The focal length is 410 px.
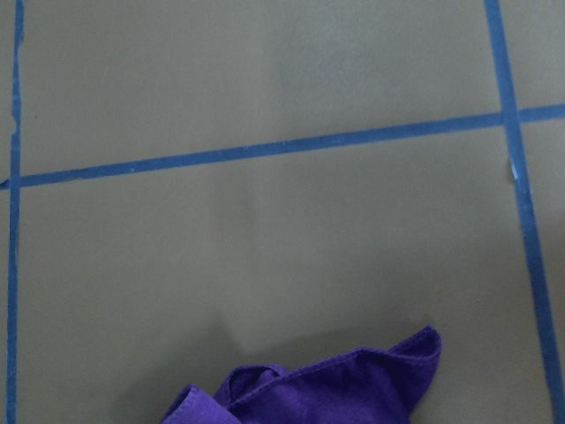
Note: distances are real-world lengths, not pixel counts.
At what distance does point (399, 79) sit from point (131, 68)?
0.726 ft

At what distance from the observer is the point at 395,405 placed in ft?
0.864

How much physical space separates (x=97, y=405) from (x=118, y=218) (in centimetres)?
14.7

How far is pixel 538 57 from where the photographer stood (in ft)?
0.942

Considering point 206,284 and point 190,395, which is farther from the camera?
point 206,284

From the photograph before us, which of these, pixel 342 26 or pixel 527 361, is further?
pixel 342 26

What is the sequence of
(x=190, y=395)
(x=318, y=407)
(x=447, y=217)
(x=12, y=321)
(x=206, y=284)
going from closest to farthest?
(x=190, y=395) < (x=318, y=407) < (x=447, y=217) < (x=206, y=284) < (x=12, y=321)

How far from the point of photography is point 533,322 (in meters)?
0.268

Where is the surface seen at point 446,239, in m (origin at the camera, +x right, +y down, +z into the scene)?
(0.113, 0.020, 0.284)

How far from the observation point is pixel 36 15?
0.375 meters

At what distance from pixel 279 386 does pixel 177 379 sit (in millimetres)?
92

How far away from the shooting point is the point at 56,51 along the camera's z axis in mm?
365

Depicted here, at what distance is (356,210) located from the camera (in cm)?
29.8

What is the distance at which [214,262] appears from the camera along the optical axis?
0.314 m

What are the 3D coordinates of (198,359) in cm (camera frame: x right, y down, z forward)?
(-6.4, 11.2, 30.7)

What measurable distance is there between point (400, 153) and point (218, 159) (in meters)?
0.139

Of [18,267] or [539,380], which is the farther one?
[18,267]

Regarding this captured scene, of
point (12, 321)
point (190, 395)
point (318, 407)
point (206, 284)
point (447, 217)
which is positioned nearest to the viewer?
point (190, 395)

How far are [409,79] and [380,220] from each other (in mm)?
107

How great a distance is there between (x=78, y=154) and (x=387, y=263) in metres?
0.270

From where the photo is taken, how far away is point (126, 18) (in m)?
0.355

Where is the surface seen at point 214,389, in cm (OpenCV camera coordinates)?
(-5.1, 13.3, 30.2)

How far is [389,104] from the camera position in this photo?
0.303 meters
